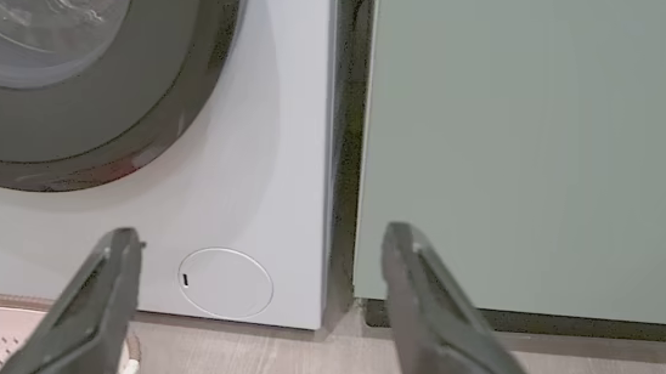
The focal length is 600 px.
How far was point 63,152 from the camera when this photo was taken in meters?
0.533

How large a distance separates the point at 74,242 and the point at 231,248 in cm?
18.7

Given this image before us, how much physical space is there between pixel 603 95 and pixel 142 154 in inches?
15.93

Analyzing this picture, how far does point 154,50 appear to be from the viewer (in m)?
0.476

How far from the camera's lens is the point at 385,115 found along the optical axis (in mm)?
548

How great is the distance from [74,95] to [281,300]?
1.072 ft

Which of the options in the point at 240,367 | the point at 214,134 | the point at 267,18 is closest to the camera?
the point at 267,18

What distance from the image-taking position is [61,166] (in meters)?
0.540

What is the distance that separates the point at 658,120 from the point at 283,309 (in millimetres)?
421

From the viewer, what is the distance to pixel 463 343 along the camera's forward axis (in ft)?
0.268

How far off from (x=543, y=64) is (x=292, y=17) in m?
0.214

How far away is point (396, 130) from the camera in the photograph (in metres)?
0.557

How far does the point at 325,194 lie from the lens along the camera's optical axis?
1.969 ft

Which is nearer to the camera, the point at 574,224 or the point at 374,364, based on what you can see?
the point at 574,224

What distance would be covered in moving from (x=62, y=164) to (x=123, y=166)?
6.2cm

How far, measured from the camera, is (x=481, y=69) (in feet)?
1.706

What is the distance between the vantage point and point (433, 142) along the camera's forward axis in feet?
1.849

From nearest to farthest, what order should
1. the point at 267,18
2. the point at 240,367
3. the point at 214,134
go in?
1. the point at 267,18
2. the point at 214,134
3. the point at 240,367

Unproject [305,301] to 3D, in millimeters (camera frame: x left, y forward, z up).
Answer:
(32, 691, -131)

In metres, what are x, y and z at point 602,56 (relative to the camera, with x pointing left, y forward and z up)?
(-0.220, 0.511, 0.108)

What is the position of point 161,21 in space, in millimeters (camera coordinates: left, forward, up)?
(139, 463, 135)

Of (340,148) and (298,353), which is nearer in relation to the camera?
(340,148)
